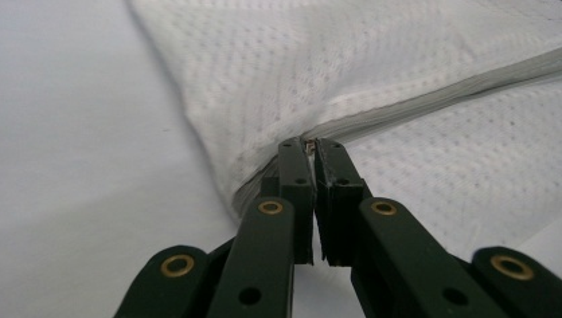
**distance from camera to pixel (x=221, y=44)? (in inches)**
6.2 in

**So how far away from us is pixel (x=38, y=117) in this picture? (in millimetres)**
115 mm

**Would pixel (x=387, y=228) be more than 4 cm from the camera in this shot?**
yes

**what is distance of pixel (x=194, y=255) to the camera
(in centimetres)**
6.0 cm

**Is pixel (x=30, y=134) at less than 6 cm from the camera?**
no

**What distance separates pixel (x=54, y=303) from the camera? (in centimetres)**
9.5 cm

